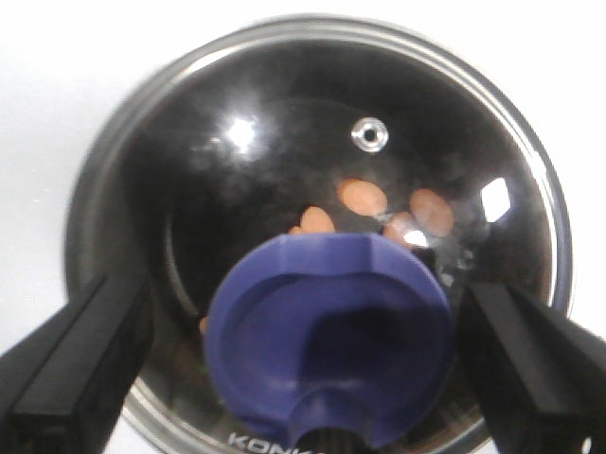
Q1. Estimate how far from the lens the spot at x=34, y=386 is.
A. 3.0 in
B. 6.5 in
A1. A

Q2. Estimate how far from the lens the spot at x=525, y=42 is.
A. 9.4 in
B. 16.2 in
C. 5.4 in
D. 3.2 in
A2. A

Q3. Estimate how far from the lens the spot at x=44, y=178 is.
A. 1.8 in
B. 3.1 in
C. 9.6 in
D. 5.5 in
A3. C

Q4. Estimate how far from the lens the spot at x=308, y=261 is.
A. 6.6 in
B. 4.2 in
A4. B

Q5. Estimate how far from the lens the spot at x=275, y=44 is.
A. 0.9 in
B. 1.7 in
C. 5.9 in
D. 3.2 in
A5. C

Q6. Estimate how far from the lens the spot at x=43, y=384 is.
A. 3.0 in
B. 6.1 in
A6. A

